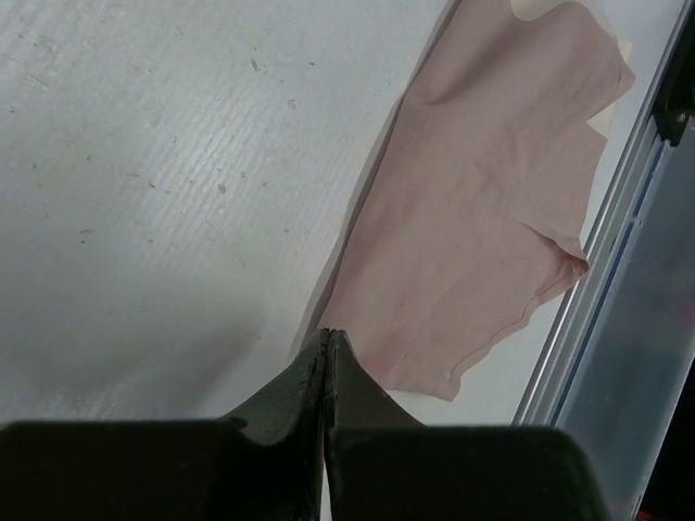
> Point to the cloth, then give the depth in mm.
<488, 195>, 241 millimetres
